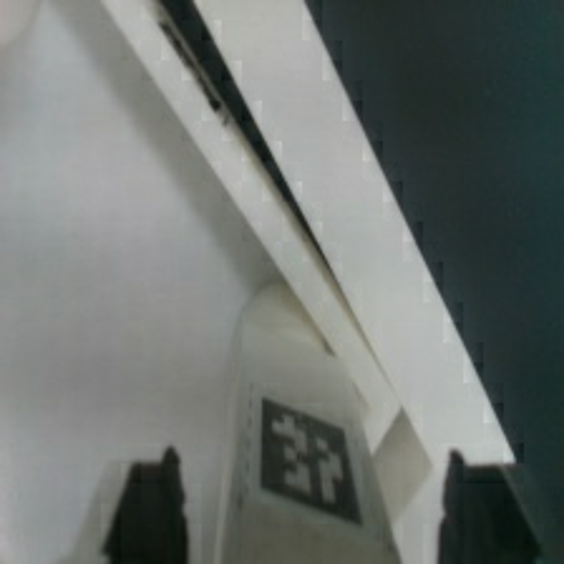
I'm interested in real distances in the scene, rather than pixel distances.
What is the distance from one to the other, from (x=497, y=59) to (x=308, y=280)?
8.0 cm

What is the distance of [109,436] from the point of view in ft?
0.471

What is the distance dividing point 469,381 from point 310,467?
2.50 inches

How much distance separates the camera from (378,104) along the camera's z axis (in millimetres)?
133

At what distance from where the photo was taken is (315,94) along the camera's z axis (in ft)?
0.338

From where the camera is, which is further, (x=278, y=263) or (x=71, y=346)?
(x=71, y=346)

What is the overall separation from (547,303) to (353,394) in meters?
0.090

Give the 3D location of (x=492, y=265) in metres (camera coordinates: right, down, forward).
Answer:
(0.075, -0.002, 0.146)

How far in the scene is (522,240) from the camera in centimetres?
14.5

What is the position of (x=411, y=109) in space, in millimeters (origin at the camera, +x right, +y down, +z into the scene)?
(42, -32, 134)

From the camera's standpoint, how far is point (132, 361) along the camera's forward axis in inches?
5.50

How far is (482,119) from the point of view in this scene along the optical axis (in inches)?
5.37

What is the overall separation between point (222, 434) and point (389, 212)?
3.00 inches

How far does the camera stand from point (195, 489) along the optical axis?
0.149 meters

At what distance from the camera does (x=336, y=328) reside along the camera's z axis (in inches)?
4.53

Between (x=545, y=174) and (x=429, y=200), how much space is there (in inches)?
1.64

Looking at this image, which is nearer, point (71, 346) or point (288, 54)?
point (288, 54)

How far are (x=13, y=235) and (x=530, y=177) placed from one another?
176mm

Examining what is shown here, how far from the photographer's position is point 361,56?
0.130 meters

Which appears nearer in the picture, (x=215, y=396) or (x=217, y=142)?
(x=217, y=142)

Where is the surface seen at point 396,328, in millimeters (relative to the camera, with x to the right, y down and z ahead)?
(32, 8, 116)
